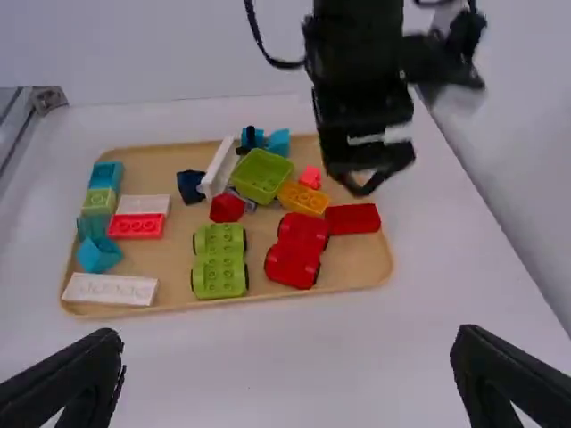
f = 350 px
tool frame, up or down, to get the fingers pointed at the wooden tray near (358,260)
For pointing at the wooden tray near (358,260), the required vertical shift in the end effector's frame is down.

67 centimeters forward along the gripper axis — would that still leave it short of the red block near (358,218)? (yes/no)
no

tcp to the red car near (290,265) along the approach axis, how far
Moving straight along its axis, the tool tip reaches the level of the red car near (290,265) after 25.7 centimeters.

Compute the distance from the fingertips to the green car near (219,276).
Distance from the claw tips to the green car near (219,276) is estimated at 30.2 centimeters.

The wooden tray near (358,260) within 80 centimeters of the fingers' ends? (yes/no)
yes

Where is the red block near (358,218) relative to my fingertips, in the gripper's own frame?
The TCP reaches the red block near (358,218) after a tool-frame translation of 8.7 centimeters right, 11.9 centimeters down and 32.6 centimeters forward.

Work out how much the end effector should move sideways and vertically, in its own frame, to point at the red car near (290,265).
The sideways and vertical offset from the gripper's axis to the red car near (290,265) is 0.2 centimeters right and 14.4 centimeters down.

